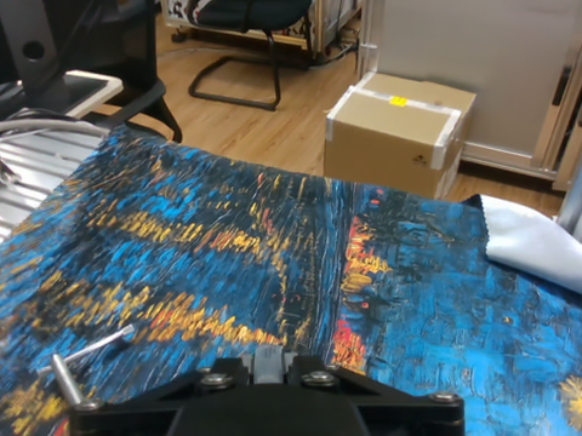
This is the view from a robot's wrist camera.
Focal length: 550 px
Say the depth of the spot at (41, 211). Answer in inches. I'd estimate 29.9 in.
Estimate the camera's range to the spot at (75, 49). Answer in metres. The depth is 1.149 m.
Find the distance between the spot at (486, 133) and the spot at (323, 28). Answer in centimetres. It comes to 141.0 cm.
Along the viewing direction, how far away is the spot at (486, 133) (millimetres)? Its depth is about 2141 mm.
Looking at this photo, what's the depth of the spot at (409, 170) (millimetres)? Around 1846 mm.
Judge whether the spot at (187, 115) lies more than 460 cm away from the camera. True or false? False.
